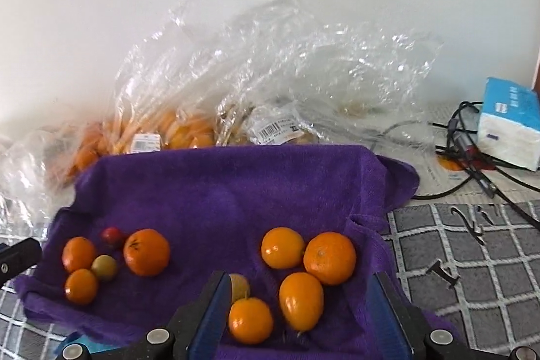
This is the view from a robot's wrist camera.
**Question:** If the large orange near [330, 255] were used as a stand-in for the size of the blue-white tissue pack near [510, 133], would that overestimate or underestimate the size of the blue-white tissue pack?
**Answer:** Underestimate.

**Question:** If your backpack had only a little room left, which would be harder to squeeze in: the large orange near [330, 255] or the blue-white tissue pack?
**Answer:** The blue-white tissue pack.

**Question:** If the photo is cropped starting at the lower edge, would the large orange near [330, 255] be removed before the blue-white tissue pack?
**Answer:** Yes.

**Question:** If the camera pans left, will the blue-white tissue pack drift toward the middle of the frame?
**Answer:** No.

**Question:** Which side of the large orange near [330, 255], left or right as the camera sees it, would you poke so that it slides farther from the blue-white tissue pack?
**Answer:** Right.

